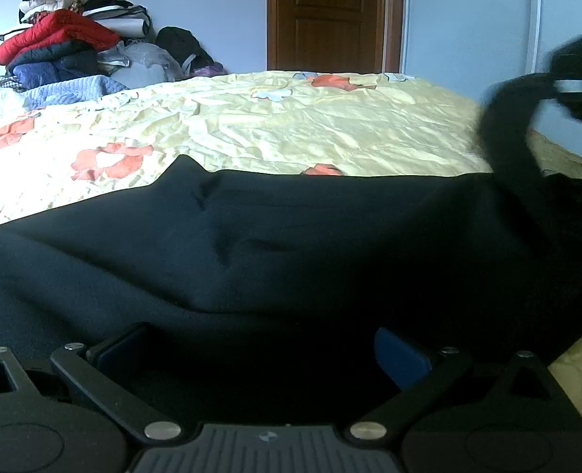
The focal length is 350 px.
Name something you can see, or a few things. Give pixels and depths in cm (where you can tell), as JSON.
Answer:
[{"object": "pants", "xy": [506, 134]}, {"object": "yellow flowered bedsheet", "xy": [271, 125], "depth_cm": 37.3}, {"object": "white wardrobe", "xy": [469, 17], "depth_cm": 90.8}]

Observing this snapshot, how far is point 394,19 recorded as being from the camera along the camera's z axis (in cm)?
131.8

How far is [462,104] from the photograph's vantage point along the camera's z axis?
521mm

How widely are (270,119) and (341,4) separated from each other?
2.377 m

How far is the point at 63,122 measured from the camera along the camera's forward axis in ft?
1.422

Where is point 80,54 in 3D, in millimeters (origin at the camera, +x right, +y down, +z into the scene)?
(-1016, -915, 1341)

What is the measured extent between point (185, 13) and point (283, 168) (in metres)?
2.305

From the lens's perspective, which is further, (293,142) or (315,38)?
(315,38)

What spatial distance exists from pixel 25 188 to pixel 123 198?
0.486ft

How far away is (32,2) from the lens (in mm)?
1242

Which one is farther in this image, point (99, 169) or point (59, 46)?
point (59, 46)

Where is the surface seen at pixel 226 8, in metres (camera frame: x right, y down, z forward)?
(-0.413, -1.556, 2.006)

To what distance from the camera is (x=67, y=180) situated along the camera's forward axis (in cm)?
26.6

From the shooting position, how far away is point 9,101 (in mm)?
605

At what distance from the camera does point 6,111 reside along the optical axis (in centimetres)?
60.2

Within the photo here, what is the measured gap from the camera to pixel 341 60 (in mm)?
2397

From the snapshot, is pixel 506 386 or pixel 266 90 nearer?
pixel 506 386

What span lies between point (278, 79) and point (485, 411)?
0.603 m
